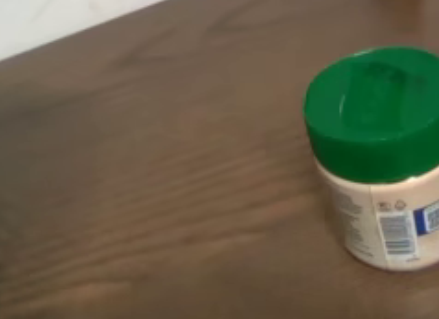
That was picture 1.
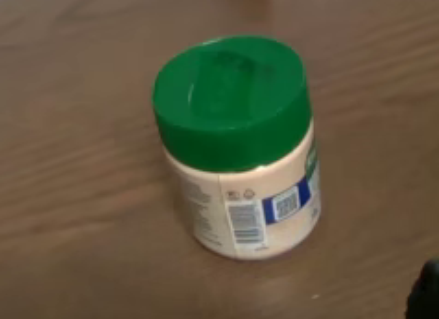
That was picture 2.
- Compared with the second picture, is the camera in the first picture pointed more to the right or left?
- left
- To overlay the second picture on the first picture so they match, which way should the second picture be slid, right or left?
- right
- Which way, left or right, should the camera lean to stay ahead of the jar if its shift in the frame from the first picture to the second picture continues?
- left
